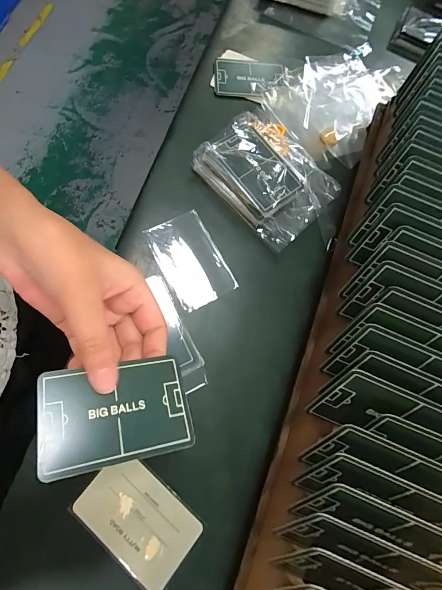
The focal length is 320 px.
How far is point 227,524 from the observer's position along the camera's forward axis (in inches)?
10.34

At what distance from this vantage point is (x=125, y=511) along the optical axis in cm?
24.8

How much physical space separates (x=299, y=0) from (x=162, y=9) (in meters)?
1.373

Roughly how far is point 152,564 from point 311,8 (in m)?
0.600

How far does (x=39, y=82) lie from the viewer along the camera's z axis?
43.12 inches

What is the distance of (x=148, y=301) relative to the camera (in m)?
0.223

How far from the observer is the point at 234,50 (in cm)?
36.7

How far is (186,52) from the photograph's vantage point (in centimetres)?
125.7

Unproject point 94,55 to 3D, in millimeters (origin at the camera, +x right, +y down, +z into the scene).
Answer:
(-537, -998, 1173)

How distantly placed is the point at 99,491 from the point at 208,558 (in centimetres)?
9.4

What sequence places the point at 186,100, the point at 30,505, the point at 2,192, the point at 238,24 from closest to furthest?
the point at 2,192 < the point at 30,505 < the point at 186,100 < the point at 238,24

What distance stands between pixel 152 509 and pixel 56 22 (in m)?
1.754

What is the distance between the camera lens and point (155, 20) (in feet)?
4.195

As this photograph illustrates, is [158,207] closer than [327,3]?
Yes

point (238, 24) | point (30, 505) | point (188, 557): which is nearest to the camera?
point (30, 505)

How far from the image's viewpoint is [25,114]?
3.508 ft

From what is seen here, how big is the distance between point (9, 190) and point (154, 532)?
0.270m

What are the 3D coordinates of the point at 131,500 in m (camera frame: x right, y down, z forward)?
(-0.072, 0.151, 0.250)

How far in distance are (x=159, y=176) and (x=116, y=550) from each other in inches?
12.15

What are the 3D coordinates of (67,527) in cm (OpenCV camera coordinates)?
(-11.6, 16.6, 23.7)

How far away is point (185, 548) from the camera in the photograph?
0.829 feet

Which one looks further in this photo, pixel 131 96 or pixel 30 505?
pixel 131 96

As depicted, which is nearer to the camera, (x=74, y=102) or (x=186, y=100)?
(x=186, y=100)
